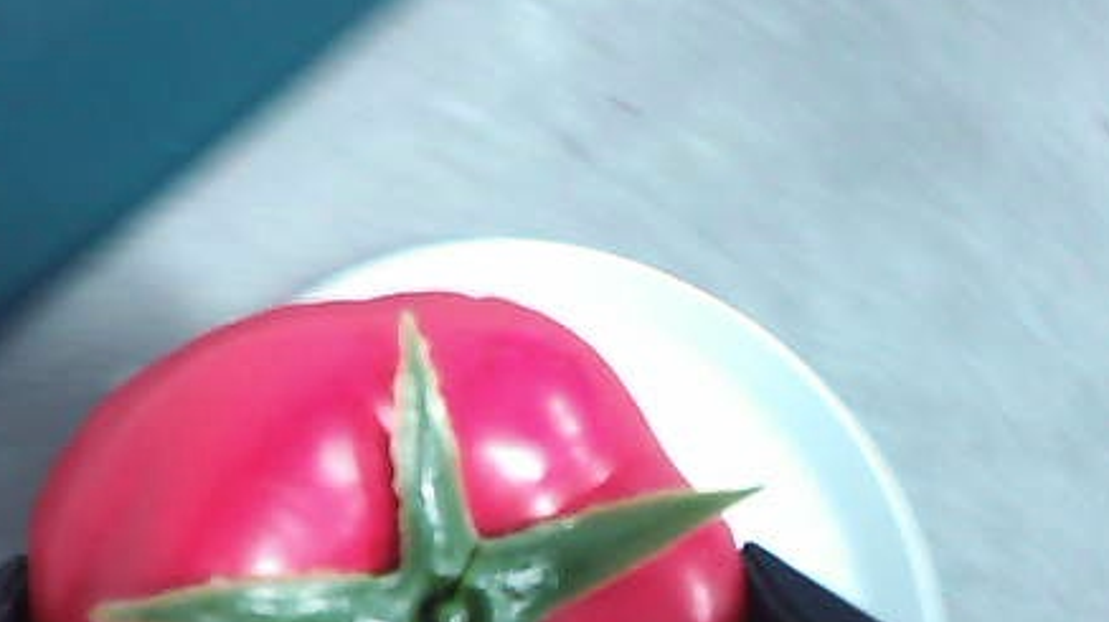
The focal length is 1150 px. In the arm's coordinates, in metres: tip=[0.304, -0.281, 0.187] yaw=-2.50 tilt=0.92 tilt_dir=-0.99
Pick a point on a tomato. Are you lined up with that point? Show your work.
Tomato: pixel (387, 613)
Spot straight below the gripper: (401, 582)
Gap right in the picture ~ -0.003 m
Gap up in the picture ~ -0.009 m
Picture right, in the arm's axes = (cos(yaw), sin(yaw)) = (cos(-2.50), sin(-2.50)) = (-0.801, -0.598)
Picture up, in the arm's axes = (-sin(yaw), cos(yaw)) = (0.598, -0.801)
Move = gap right * picture right + gap up * picture up = -0.003 * (-0.801, -0.598) + (-0.009) * (0.598, -0.801) = (-0.003, 0.009) m
New position = tip + move = (0.304, -0.281) + (-0.003, 0.009) = (0.301, -0.272) m
Length of the move = sqrt((-0.003)**2 + 0.009**2) = 0.009 m
Lined up (within 0.02 m)? 0.009 < 0.02, so yes
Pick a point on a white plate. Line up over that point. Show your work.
White plate: pixel (831, 460)
Spot straight below the gripper: (401, 582)
Gap right in the picture ~ 0.125 m
Gap up in the picture ~ 0.084 m
Picture right, in the arm's axes = (cos(yaw), sin(yaw)) = (cos(-2.50), sin(-2.50)) = (-0.801, -0.598)
Picture up, in the arm's axes = (-sin(yaw), cos(yaw)) = (0.598, -0.801)
Move = gap right * picture right + gap up * picture up = 0.125 * (-0.801, -0.598) + 0.084 * (0.598, -0.801) = (-0.050, -0.142) m
New position = tip + move = (0.304, -0.281) + (-0.050, -0.142) = (0.254, -0.423) m
Length of the move = sqrt((-0.050)**2 + (-0.142)**2) = 0.151 m
Lined up before the move (within 0.02 m)? 0.151 >= 0.02, so no
